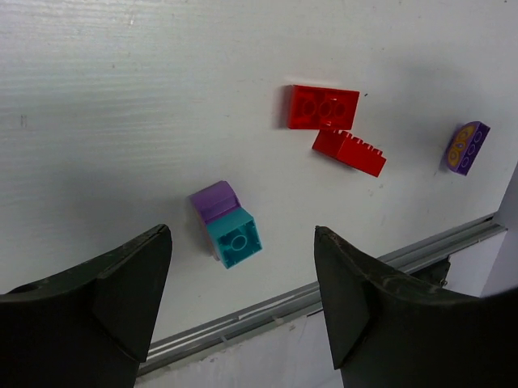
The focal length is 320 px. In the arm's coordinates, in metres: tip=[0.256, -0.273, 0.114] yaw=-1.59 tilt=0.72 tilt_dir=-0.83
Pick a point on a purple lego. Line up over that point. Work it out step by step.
Purple lego: at (468, 137)
Where the gripper would land: (170, 172)
Error right in the image ≈ 0.349 m
Error up in the image ≈ -0.010 m, ignoring height (the point only appears above the landing spot because of the viewpoint)
Image right, in the arm's axes = (cos(yaw), sin(yaw)) = (cos(-1.59), sin(-1.59)) = (-0.019, -1.000)
Image up, in the arm's axes = (-sin(yaw), cos(yaw)) = (1.000, -0.019)
Move = error right * image right + error up * image up = 0.349 * (-0.019, -1.000) + (-0.010) * (1.000, -0.019) = (-0.017, -0.349) m
Goal = tip + move = (0.256, -0.273) + (-0.017, -0.349) = (0.239, -0.622) m
Distance to move = sqrt((-0.017)^2 + (-0.349)^2) = 0.349 m
Already lined up (within 0.02 m)? 0.349 >= 0.02, so no
